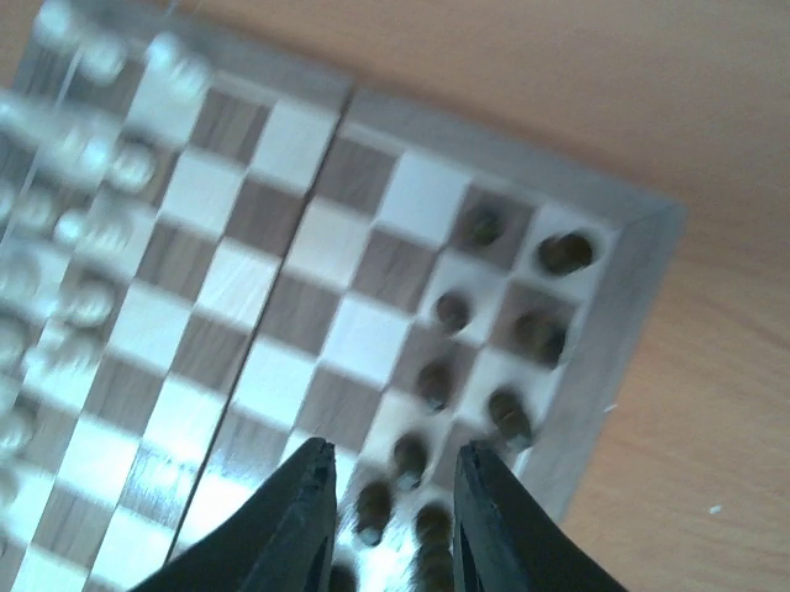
Would the pawn at pixel (374, 502) make it through a 3 centimetres-wide passage? Return JSON.
=> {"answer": true}
Pick the farther one: the dark brown rook at pixel (565, 253) or the white chessmen at pixel (188, 74). Return JSON.
=> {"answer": "white chessmen"}
